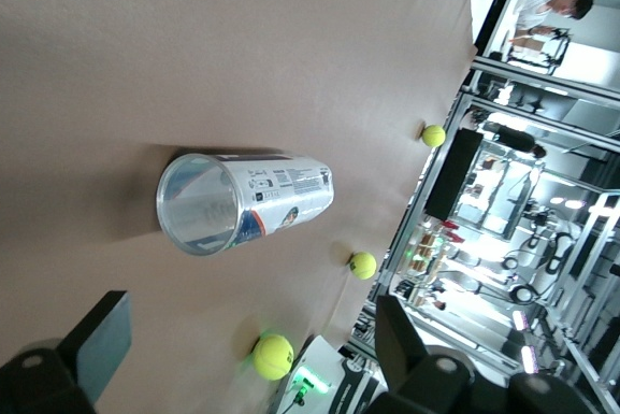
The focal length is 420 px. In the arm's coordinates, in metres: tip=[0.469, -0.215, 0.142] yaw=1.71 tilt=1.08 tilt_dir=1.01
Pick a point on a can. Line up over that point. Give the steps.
Can: pixel (248, 209)
Where the gripper would land: (39, 177)
Error right in the picture ≈ 0.103 m
Error up in the picture ≈ -0.080 m
Picture right, in the arm's axes = (cos(yaw), sin(yaw)) = (cos(1.71), sin(1.71)) = (-0.139, 0.990)
Picture up, in the arm's axes = (-sin(yaw), cos(yaw)) = (-0.990, -0.139)
Move = error right × picture right + error up × picture up = 0.103 × (-0.139, 0.990) + (-0.080) × (-0.990, -0.139) = (0.065, 0.113) m
Goal = tip + move = (0.469, -0.215) + (0.065, 0.113) = (0.534, -0.102) m
Length of the move = √(0.065² + 0.113²) = 0.130 m
Lined up before moving (within 0.02 m)? 0.130 ≥ 0.02, so no
